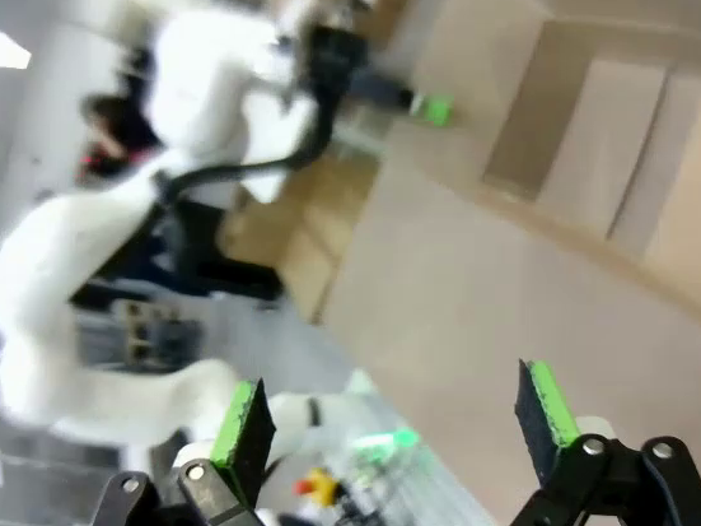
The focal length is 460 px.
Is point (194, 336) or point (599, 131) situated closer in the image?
point (599, 131)

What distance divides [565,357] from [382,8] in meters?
2.462

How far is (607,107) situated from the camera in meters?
0.488

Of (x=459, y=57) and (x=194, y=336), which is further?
(x=194, y=336)

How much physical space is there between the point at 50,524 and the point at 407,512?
289.7cm

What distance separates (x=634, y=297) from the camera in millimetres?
432

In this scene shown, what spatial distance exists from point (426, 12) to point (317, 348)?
196.3cm

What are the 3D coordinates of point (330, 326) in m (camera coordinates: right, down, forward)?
(-0.040, 0.123, 0.890)

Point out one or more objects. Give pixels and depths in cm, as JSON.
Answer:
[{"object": "box", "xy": [602, 148], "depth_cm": 49.0}]

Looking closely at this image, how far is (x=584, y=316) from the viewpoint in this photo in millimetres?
478

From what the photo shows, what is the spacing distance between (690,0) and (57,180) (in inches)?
206.90

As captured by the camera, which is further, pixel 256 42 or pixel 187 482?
pixel 256 42

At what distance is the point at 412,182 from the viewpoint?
783 mm

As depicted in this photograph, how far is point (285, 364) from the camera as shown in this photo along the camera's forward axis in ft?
8.859

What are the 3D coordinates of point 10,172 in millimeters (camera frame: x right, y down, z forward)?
(-3604, -971, 3914)

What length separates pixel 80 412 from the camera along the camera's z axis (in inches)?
22.72

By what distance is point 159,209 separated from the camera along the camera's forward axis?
0.555 m

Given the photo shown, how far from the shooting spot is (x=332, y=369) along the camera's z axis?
7.573ft
